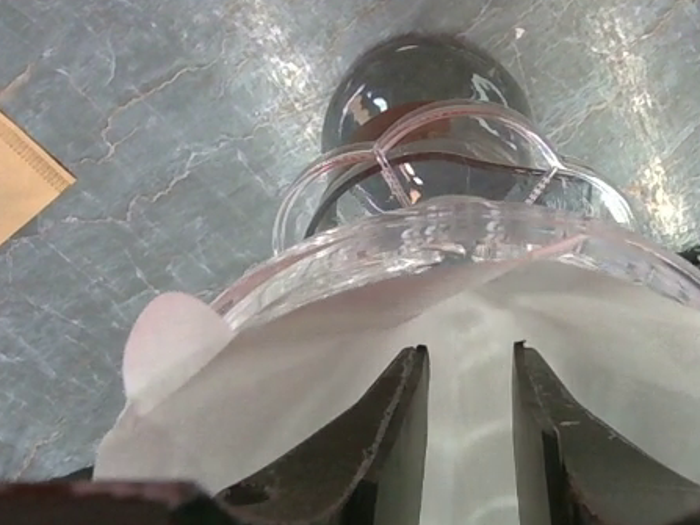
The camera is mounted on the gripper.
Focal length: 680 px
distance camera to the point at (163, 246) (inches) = 13.0
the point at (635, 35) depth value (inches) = 10.4
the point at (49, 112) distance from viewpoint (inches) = 12.1
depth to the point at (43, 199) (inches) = 12.7
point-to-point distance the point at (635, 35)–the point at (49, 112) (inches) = 9.6
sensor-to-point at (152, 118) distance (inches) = 11.9
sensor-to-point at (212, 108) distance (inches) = 11.7
